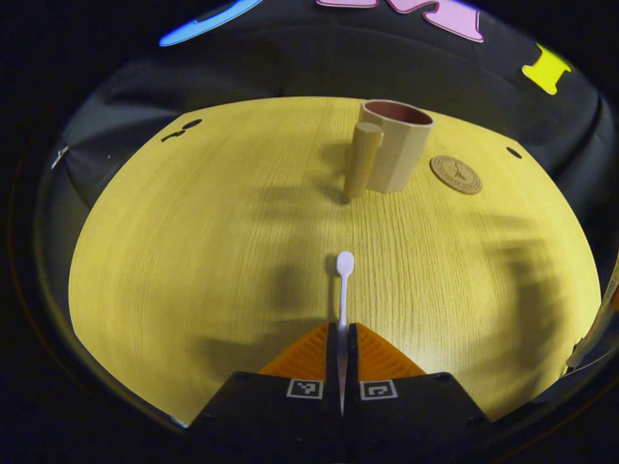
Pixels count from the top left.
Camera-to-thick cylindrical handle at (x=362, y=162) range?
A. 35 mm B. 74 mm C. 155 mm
C

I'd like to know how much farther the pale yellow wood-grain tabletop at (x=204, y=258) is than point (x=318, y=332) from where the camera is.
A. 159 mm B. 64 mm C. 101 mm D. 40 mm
B

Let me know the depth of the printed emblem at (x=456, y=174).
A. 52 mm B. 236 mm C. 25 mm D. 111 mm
B

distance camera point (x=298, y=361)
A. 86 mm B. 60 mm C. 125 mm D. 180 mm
A

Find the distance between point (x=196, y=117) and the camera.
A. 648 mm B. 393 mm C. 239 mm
B

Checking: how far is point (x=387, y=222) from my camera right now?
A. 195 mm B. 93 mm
A

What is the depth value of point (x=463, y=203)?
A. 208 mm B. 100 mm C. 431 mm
A

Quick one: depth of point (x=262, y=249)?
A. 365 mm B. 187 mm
B

